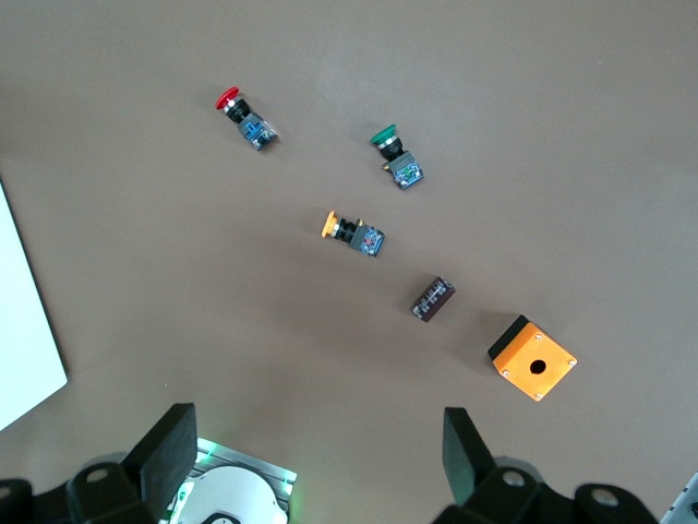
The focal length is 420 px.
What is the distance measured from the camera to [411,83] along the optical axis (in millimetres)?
542

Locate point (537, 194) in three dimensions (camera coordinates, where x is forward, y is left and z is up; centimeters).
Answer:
(56.8, -25.1, 9.3)

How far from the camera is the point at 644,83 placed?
0.529m

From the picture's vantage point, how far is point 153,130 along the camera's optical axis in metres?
0.571

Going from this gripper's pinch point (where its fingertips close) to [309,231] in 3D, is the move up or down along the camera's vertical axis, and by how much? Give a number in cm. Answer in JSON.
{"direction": "up", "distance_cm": 10.4}

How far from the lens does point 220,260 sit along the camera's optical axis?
0.610 m

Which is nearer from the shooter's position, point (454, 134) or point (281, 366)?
point (454, 134)

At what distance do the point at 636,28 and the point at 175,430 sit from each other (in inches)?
25.80

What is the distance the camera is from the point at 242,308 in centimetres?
62.7

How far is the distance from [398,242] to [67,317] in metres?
0.518

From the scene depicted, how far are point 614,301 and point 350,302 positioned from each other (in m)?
0.378

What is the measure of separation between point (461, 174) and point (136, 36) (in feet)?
1.516

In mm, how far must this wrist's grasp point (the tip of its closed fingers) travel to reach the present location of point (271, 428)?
562

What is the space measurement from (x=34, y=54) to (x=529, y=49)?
64.4 cm

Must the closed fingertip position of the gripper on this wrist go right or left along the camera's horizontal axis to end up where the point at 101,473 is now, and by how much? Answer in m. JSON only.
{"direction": "left", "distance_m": 0.053}

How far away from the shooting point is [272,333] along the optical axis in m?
0.634

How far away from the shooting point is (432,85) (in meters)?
0.541

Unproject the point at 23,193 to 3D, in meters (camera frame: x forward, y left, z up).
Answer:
(0.600, 0.472, 0.100)

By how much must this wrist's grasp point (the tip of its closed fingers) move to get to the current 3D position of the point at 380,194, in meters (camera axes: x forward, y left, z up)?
(0.414, -0.050, 0.154)

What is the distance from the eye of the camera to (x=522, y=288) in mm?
599

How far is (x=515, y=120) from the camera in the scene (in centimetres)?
54.7

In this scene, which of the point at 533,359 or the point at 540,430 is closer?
the point at 533,359

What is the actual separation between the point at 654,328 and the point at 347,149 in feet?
1.673

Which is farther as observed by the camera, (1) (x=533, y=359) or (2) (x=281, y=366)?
(2) (x=281, y=366)

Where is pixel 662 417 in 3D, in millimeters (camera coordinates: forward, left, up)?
(637, -474, -235)
